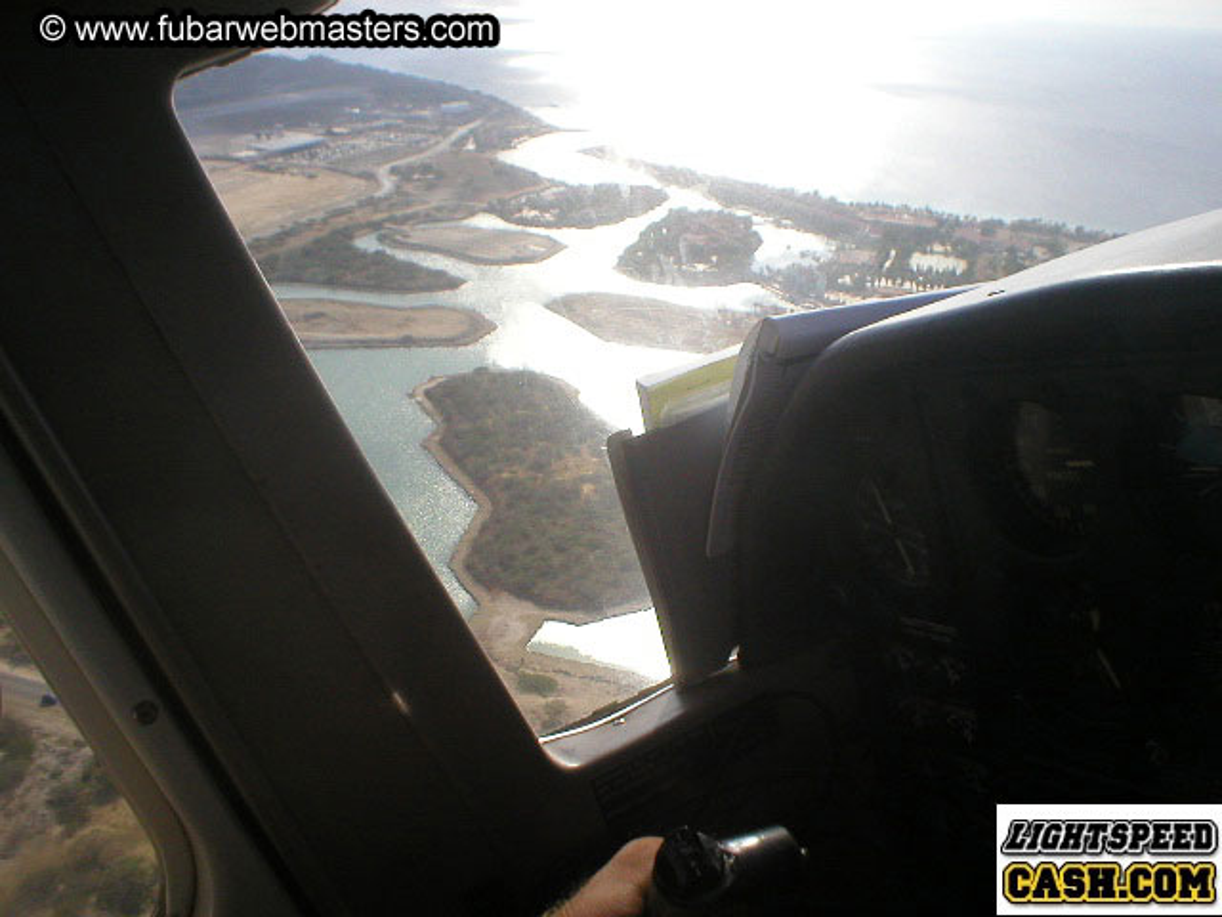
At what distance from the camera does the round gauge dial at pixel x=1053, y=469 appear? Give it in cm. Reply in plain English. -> The depth of the round gauge dial at pixel x=1053, y=469 is 63.0 cm.
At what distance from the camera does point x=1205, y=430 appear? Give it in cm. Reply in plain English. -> The depth of point x=1205, y=430 is 56.7 cm.
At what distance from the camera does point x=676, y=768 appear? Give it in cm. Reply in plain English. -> The depth of point x=676, y=768 is 74.3 cm.
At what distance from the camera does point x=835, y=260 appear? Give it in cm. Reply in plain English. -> The depth of point x=835, y=260 is 81.7 cm.
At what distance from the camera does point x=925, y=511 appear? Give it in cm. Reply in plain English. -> The depth of point x=925, y=511 is 68.7 cm.
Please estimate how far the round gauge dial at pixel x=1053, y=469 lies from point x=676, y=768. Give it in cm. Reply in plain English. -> The direct distance between the round gauge dial at pixel x=1053, y=469 and point x=676, y=768 works out to 31.1 cm.
